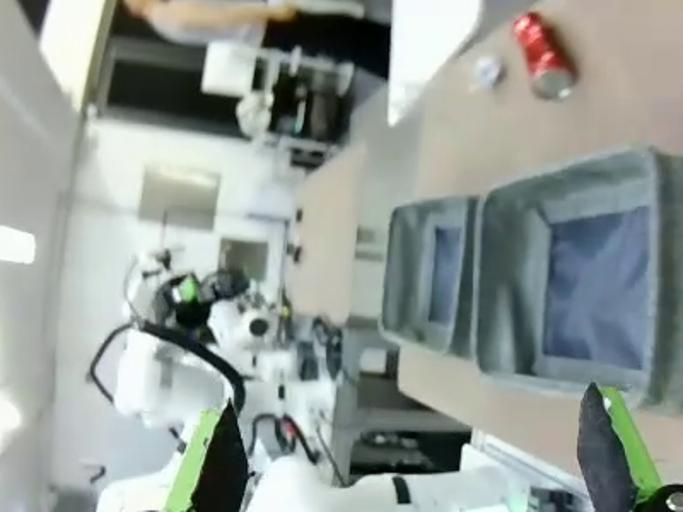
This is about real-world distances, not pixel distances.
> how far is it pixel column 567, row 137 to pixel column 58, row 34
5.21 meters
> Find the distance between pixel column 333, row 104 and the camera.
5.44 meters
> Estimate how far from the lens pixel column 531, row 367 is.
0.70 meters
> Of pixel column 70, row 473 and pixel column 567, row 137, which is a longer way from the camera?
pixel column 70, row 473
